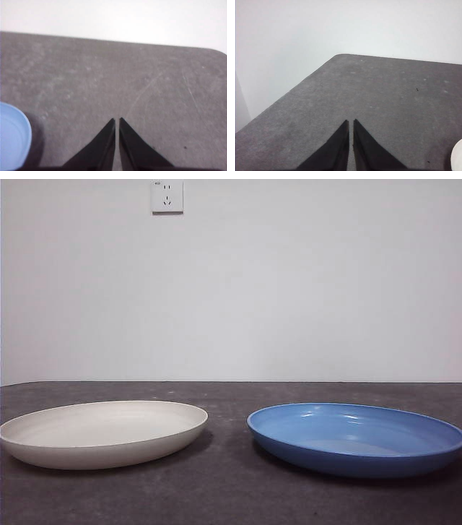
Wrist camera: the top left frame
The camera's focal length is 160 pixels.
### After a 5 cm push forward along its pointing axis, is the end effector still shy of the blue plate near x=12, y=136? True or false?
True.

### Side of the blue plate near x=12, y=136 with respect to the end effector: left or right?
The answer is left.

